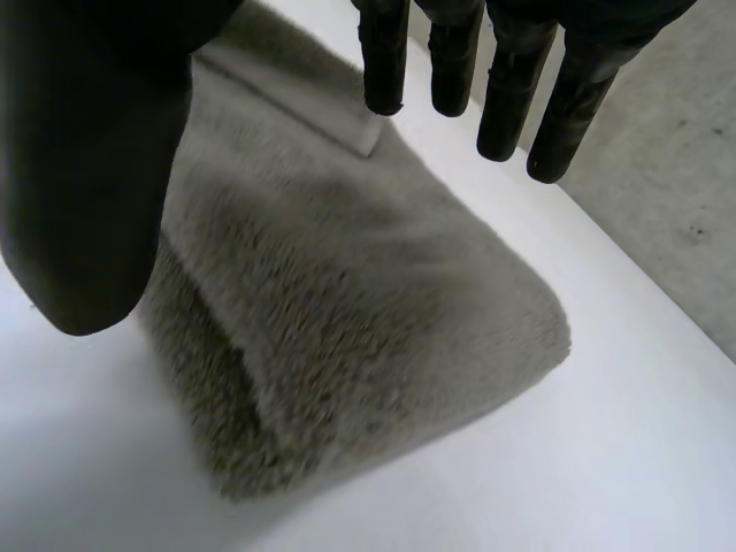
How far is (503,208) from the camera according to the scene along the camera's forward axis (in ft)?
1.663

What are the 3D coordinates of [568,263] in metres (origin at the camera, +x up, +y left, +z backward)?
(0.009, -0.222, -0.490)

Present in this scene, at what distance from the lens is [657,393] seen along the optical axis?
0.380 metres

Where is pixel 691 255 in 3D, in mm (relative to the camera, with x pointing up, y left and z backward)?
(20, -406, -556)

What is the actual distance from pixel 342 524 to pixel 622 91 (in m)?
0.628

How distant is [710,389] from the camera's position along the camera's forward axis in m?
0.435

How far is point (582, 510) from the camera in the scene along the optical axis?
0.832ft

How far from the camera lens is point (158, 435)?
0.620 feet

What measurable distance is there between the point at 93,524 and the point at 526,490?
0.675 ft

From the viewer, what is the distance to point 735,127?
1.693ft

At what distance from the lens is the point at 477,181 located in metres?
0.523

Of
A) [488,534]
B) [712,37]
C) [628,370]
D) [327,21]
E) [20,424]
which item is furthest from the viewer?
[327,21]

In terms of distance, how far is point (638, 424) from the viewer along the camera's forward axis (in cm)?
33.7

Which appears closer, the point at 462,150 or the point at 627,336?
the point at 627,336

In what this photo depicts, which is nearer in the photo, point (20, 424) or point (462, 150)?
point (20, 424)

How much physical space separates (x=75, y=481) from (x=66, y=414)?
26mm

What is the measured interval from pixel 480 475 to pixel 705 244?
487 millimetres
